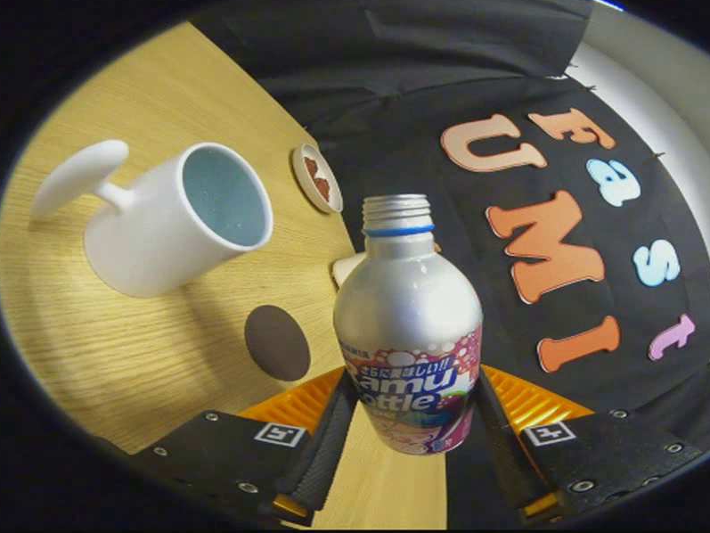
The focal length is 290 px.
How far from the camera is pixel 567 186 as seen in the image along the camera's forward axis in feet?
2.096

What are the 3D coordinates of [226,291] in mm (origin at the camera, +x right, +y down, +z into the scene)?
(-131, 27, 275)

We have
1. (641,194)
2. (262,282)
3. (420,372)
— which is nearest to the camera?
(420,372)

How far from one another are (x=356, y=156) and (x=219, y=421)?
909mm

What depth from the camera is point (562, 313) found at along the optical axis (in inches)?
24.31

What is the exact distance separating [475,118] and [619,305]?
0.785m

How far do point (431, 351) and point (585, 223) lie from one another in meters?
0.807

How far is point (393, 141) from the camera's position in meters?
0.831

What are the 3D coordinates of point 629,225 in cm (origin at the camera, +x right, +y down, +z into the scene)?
(78.0, -14.6, 55.5)

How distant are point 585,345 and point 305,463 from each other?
2.737ft

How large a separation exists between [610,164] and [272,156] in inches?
37.00

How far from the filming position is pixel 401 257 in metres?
0.111

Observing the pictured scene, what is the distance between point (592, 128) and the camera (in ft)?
2.001

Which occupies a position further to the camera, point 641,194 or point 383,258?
point 641,194

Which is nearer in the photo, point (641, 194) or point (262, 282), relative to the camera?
point (262, 282)

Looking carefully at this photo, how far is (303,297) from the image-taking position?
437 mm

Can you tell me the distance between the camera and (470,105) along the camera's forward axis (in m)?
0.759

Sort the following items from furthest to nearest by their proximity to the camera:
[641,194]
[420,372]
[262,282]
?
[641,194]
[262,282]
[420,372]

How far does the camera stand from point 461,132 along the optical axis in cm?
76.5

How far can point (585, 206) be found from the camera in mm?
615

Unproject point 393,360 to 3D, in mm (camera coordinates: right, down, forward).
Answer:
(14, 42, 106)

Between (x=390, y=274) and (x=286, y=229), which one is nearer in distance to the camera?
(x=390, y=274)

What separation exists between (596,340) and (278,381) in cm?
79.1
